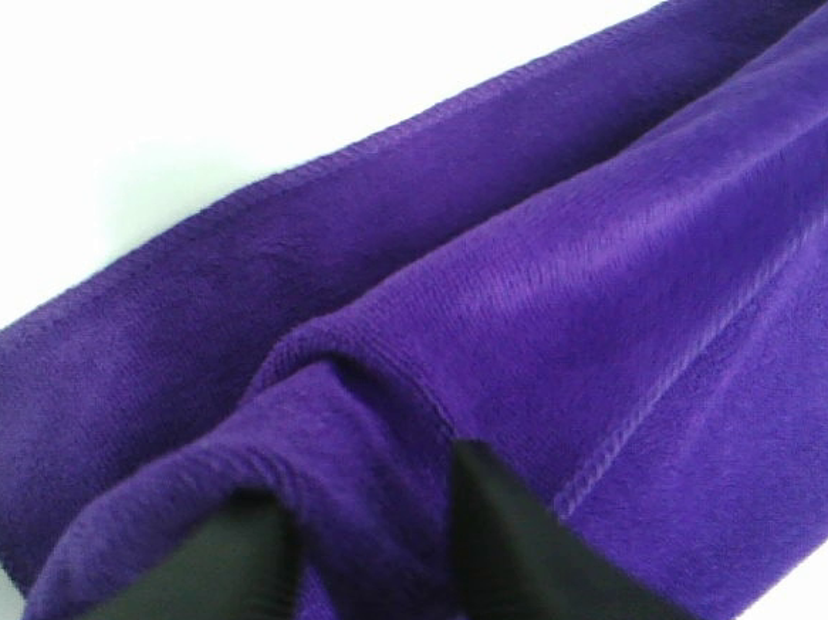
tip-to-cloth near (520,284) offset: 0.030 metres right, 0.027 metres up and 0.031 metres forward
